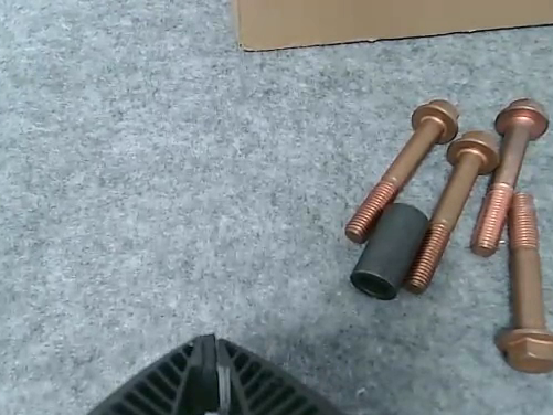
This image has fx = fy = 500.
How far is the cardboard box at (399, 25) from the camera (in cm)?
25.7
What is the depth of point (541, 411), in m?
0.169
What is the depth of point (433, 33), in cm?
25.2
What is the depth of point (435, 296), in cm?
18.9
